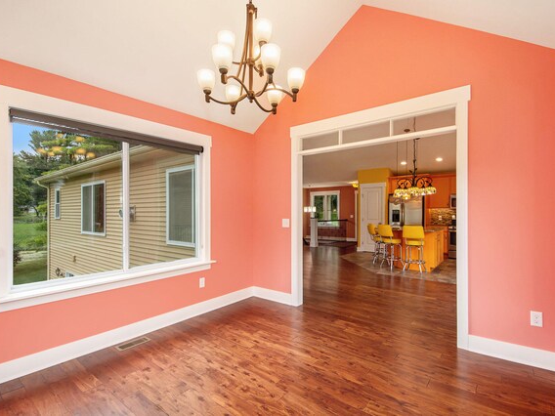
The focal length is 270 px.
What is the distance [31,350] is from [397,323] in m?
3.77

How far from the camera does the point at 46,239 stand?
2.73 meters

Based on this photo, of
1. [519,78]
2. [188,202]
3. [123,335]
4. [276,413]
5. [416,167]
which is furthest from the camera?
[416,167]

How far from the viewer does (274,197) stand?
14.0 feet

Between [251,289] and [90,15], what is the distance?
12.8 ft

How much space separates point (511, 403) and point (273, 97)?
2.98 m

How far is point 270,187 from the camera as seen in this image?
4333mm

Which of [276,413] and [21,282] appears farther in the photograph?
[21,282]

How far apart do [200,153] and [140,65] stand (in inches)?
49.7

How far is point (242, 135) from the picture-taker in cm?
436

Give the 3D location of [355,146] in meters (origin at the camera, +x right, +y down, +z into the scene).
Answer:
(1.03, -0.81, 3.54)

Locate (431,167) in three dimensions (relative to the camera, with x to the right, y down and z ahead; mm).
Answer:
(5057, -1332, 8728)

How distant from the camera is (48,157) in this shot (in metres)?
2.71

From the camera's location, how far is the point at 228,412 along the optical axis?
1887 mm

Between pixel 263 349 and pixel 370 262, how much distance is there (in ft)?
17.9

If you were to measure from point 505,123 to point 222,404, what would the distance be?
3.41 m

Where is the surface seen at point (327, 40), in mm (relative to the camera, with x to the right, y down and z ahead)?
(693, -2295, 3680)

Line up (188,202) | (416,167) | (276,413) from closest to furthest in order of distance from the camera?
(276,413) < (188,202) < (416,167)

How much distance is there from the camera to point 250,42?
2088mm

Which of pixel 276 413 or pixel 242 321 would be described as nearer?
pixel 276 413

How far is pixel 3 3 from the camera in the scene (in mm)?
2092

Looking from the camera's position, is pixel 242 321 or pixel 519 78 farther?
pixel 242 321

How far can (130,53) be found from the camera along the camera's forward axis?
2.75 metres
